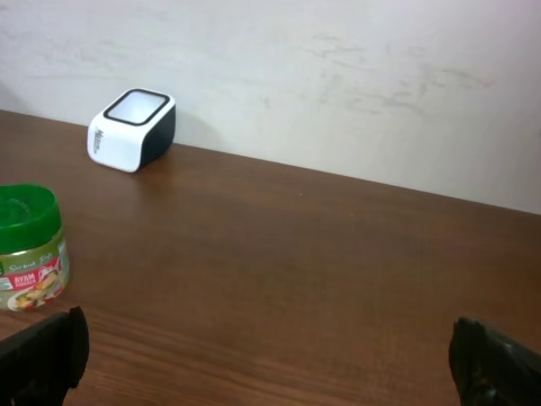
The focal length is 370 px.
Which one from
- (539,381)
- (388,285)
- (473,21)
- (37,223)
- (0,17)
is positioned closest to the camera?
(539,381)

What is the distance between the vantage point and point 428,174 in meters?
0.61

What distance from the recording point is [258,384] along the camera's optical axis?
0.27 m

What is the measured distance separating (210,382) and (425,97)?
499 millimetres

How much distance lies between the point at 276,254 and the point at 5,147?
447 mm

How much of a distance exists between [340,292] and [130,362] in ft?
0.68

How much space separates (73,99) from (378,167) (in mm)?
543

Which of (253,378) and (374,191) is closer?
(253,378)

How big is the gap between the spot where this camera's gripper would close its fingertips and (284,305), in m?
0.26

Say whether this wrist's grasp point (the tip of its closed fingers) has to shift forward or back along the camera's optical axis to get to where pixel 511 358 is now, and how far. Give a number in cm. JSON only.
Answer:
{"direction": "back", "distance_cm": 2.2}

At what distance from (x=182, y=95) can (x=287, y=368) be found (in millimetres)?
472

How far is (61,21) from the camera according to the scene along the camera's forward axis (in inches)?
22.56

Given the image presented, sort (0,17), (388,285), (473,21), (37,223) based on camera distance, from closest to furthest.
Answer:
(37,223) → (388,285) → (473,21) → (0,17)

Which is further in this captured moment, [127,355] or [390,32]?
[390,32]

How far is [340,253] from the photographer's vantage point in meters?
0.43

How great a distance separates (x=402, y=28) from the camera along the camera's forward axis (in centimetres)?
51.8

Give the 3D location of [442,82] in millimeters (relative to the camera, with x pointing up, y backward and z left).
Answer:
(178, -545, -254)

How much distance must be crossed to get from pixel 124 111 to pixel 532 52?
0.58 metres

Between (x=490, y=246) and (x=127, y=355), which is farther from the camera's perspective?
(x=490, y=246)

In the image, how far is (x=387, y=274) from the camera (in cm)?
41.3

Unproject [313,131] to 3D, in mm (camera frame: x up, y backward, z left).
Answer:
(118, -605, -71)

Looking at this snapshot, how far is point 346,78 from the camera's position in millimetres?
559

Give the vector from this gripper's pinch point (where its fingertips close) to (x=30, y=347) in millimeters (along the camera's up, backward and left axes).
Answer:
(4, 19, 48)

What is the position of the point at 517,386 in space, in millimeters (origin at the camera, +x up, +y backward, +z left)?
(-35, -71, -47)

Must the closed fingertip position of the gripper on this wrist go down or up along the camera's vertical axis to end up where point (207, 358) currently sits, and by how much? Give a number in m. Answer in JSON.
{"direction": "down", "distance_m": 0.086}

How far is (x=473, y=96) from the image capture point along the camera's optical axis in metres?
0.55

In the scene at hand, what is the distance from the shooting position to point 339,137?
0.60m
